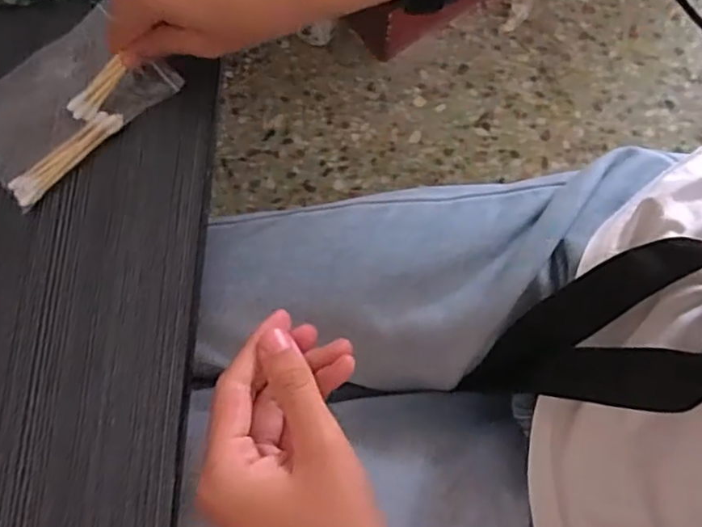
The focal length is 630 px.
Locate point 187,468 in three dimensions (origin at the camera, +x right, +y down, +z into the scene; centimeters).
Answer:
(-9.6, 12.0, 37.9)

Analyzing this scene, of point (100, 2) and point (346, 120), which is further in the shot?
point (346, 120)

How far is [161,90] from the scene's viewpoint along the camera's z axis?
37.8 cm

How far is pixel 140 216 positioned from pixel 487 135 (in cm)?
64.1

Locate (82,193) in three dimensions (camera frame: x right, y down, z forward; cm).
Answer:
(-15.6, -4.1, 36.8)

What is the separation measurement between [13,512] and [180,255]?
0.157 metres

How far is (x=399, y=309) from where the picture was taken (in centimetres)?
38.8

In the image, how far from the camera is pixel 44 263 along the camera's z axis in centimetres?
36.1

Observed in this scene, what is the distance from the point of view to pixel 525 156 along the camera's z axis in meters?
0.891

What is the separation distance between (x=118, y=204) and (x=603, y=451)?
308mm

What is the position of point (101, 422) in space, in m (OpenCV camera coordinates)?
(-0.135, 0.086, 0.348)

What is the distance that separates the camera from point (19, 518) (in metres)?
0.333

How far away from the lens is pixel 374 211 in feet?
1.375

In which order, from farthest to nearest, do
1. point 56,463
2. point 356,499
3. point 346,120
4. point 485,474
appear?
point 346,120 → point 485,474 → point 56,463 → point 356,499

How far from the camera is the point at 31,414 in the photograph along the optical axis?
1.144ft

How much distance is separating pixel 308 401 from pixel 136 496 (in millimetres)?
136

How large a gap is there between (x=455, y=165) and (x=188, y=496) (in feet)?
2.081

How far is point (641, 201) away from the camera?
0.383 m

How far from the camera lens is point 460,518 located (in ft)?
1.224

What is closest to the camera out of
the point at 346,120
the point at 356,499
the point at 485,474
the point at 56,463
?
the point at 356,499

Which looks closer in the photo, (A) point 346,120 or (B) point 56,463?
(B) point 56,463

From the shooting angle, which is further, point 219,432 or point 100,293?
point 100,293
